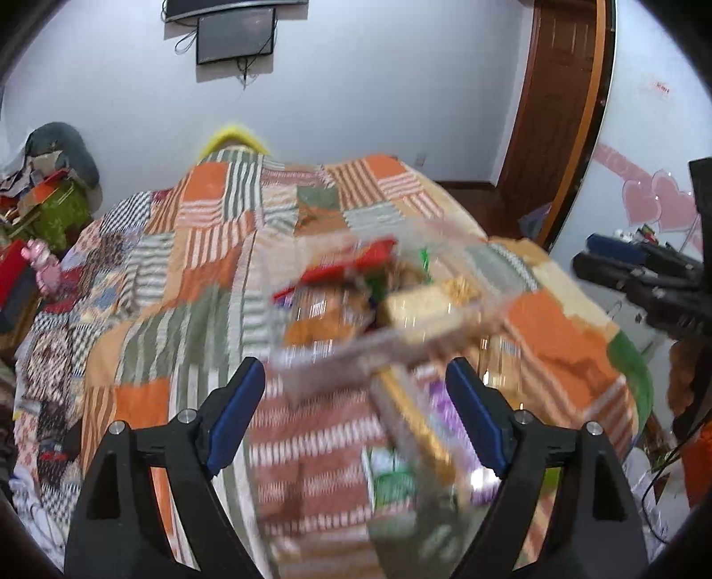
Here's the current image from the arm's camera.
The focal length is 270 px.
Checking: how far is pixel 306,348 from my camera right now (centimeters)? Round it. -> 20 centimeters from the camera.
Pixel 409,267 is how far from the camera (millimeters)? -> Somewhere near 324 millimeters.
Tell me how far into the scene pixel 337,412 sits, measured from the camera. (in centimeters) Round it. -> Somewhere near 23 centimeters.
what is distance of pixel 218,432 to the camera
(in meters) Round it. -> Looks like 0.07 meters.
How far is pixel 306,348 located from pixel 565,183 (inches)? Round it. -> Close to 56 inches.
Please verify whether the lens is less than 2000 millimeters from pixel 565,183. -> Yes.
